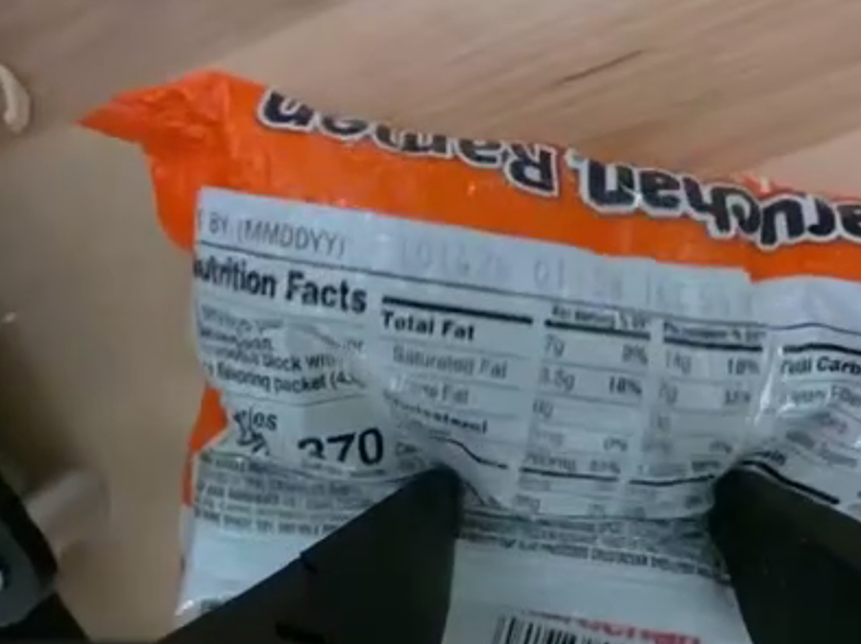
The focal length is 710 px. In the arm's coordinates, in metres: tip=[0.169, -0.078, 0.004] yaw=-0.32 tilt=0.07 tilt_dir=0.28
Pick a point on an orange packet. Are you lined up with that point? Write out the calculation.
Orange packet: at (628, 396)
Going straight down, the gripper lands at: (588, 503)
Gap right in the picture: about 0.004 m
Gap up in the picture: about 0.021 m
Picture right, in the arm's axes = (cos(yaw), sin(yaw)) = (cos(-0.32), sin(-0.32)) = (0.949, -0.315)
Picture up, in the arm's axes = (-sin(yaw), cos(yaw)) = (0.315, 0.949)
Move = gap right * picture right + gap up * picture up = 0.004 * (0.949, -0.315) + 0.021 * (0.315, 0.949) = (0.010, 0.019) m
New position = tip + move = (0.169, -0.078) + (0.010, 0.019) = (0.179, -0.059) m
Distance to move = sqrt(0.010^2 + 0.019^2) = 0.021 m
Lined up (within 0.02 m)? 0.021 >= 0.02, so no
